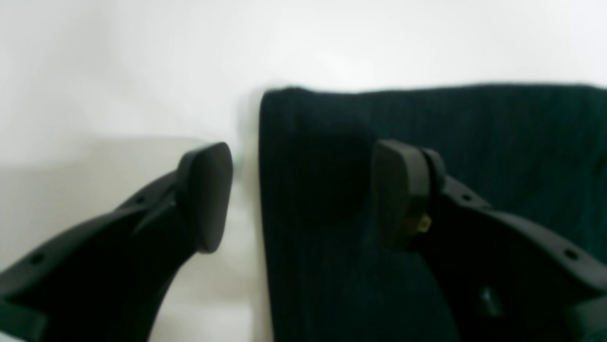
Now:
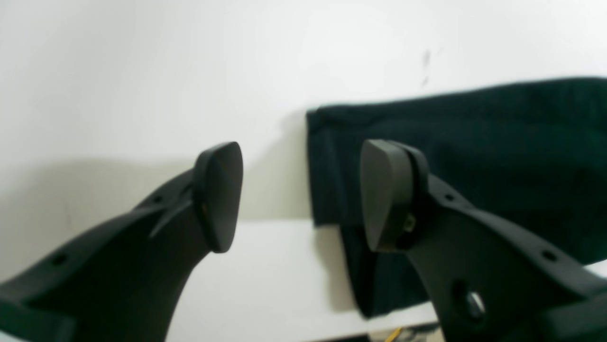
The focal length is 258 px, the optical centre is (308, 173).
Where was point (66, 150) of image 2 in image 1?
out of view
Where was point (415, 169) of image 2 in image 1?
on the gripper
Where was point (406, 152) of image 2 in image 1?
on the gripper
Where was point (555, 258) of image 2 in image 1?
on the gripper
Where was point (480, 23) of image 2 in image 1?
out of view
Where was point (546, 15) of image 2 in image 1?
out of view
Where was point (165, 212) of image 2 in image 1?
on the gripper
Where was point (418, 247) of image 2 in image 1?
on the gripper
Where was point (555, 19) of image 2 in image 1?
out of view
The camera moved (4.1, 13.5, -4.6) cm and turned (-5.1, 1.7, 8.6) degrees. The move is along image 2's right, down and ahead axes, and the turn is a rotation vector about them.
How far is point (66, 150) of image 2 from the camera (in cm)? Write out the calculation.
Same point in image 1: out of view, so can't triangulate
Estimated depth ≈ 17.9 cm
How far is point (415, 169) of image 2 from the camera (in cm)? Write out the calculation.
Same point in image 1: it moves with the camera, so can't triangulate
Estimated depth ≈ 8.2 cm
